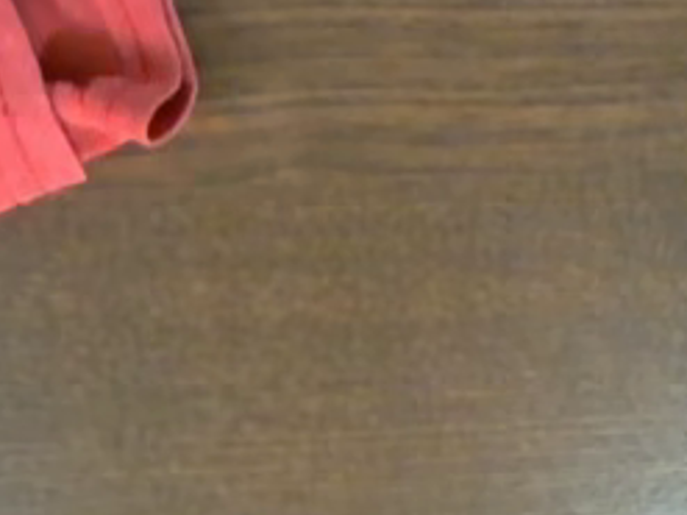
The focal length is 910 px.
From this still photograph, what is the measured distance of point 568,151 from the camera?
0.206m

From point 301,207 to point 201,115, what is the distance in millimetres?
29

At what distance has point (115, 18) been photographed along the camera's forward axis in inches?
7.98

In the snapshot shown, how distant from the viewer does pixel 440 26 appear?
0.206 meters

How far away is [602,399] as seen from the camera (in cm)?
20.9

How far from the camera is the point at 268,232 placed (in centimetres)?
21.2

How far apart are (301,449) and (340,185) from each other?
0.062 metres

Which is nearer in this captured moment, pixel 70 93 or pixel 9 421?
pixel 70 93

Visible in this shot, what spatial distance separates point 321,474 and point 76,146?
0.090 metres

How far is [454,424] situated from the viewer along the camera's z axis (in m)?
0.212

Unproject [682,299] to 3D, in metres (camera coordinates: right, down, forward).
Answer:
(0.081, 0.010, 0.206)

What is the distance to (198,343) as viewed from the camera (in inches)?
8.46

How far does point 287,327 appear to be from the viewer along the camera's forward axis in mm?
213

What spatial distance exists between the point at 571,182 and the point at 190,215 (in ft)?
0.285

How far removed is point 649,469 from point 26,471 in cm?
14.7

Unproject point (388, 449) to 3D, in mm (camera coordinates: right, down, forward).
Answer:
(11, 46, 213)

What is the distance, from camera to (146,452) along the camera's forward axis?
8.57 inches

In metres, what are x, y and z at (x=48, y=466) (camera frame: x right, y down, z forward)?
(-0.067, 0.049, 0.219)

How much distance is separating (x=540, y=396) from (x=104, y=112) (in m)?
0.112
